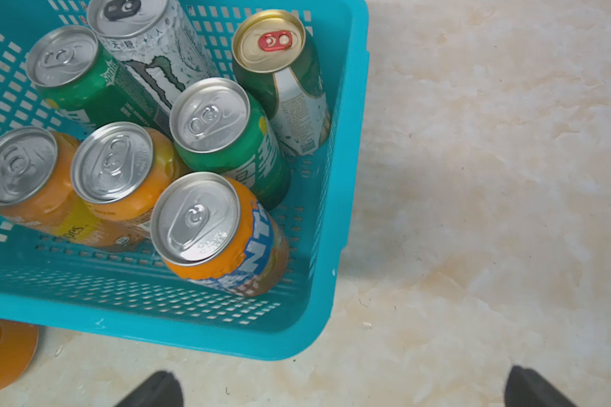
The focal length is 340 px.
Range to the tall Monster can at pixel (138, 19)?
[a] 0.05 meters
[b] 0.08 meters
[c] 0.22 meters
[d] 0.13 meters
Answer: [c] 0.22 meters
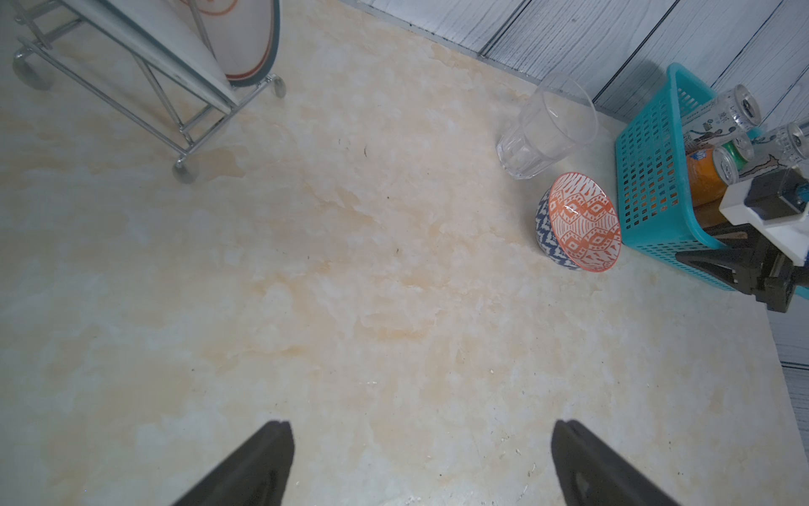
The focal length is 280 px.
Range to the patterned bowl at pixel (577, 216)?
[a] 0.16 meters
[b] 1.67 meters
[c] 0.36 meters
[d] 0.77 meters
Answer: [c] 0.36 meters
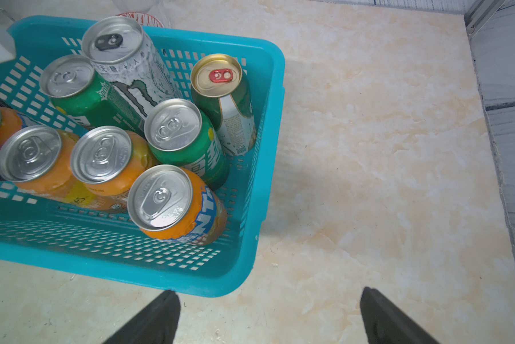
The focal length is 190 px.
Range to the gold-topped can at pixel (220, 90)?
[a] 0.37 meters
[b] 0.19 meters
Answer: [b] 0.19 meters
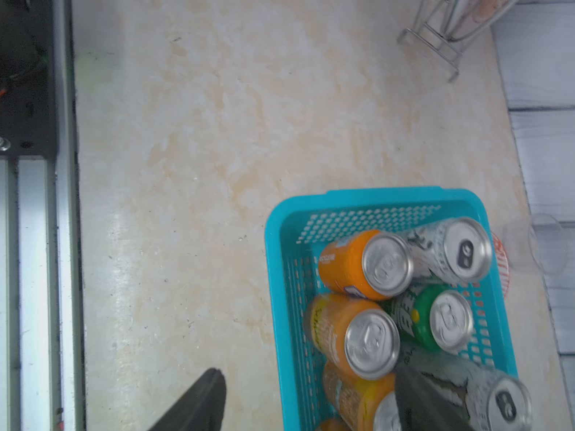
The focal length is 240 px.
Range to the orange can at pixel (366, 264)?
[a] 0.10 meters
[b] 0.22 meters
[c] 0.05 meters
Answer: [b] 0.22 meters
